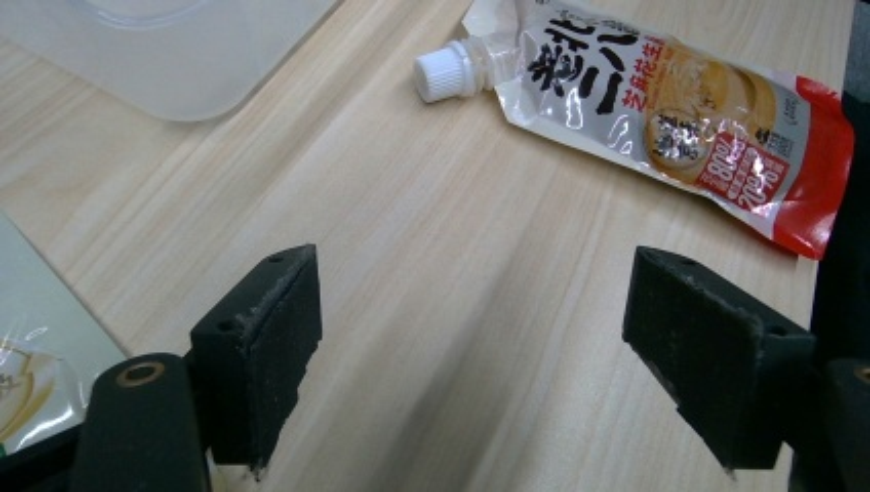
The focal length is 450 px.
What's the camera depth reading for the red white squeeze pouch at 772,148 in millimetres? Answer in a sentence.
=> I'd say 167 millimetres.
